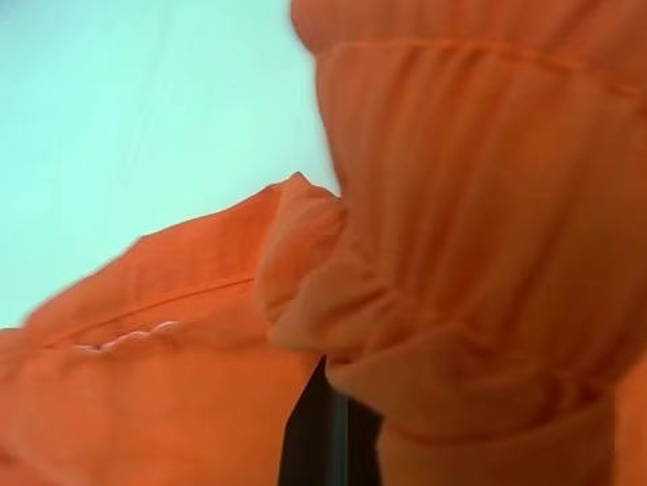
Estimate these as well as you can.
Q: Q: distance between pixel 206,15 and pixel 467,461 (m)? A rough figure will do.
A: 0.34m
Q: Give the depth of pixel 206,15 relative to the camera. I need it in m. A rough figure will do.
A: 0.35m
Q: What is the direct line distance between pixel 170,80 and pixel 283,466 (m)? A rough figure will do.
A: 0.30m
Q: From this vantage point, how far off is pixel 72,141 (m)? A rough figure will do.
A: 0.33m
Q: Along the viewing direction, how far away is pixel 467,461 (m)? A rough figure will do.
A: 0.08m
